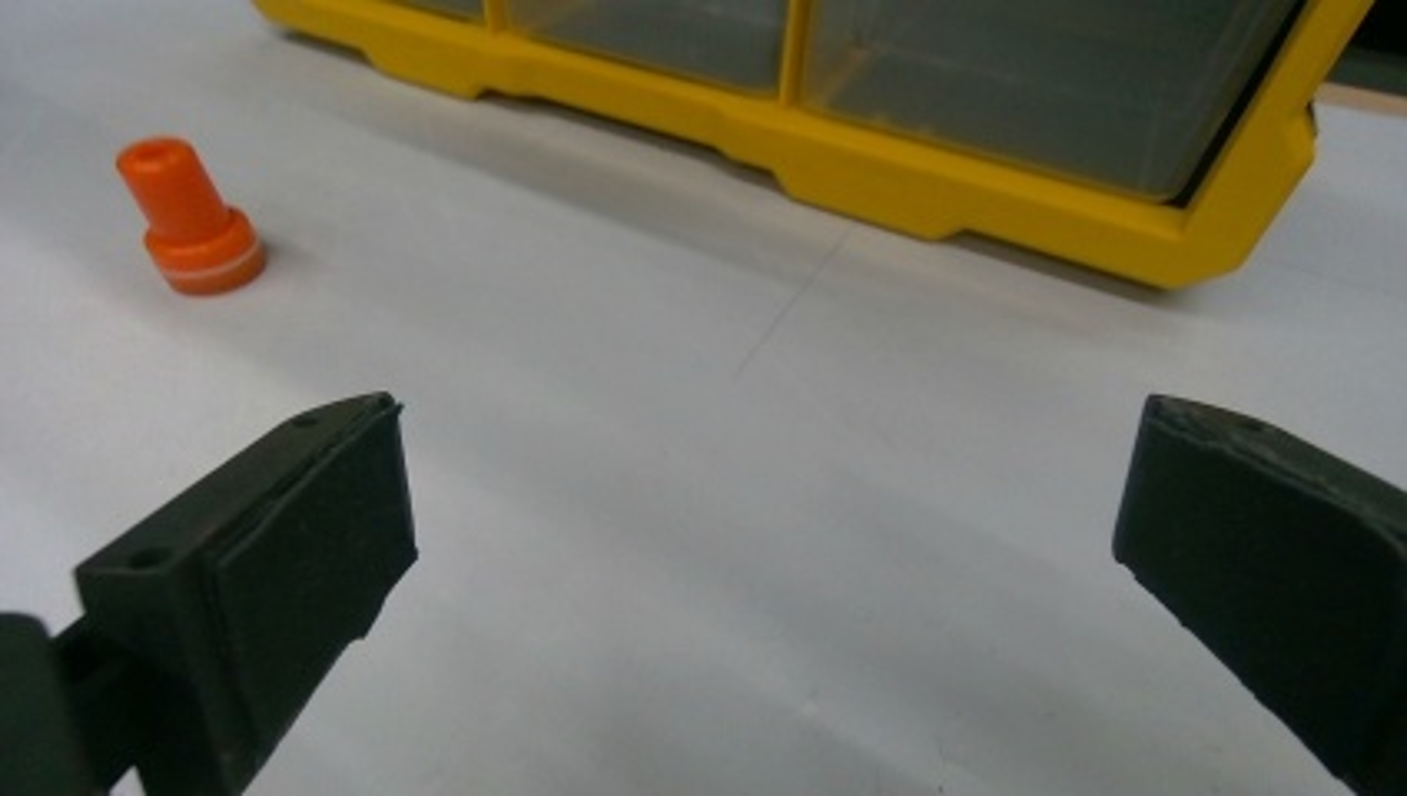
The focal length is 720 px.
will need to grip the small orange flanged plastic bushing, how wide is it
2.0 cm
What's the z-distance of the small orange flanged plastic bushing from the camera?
19.1 cm
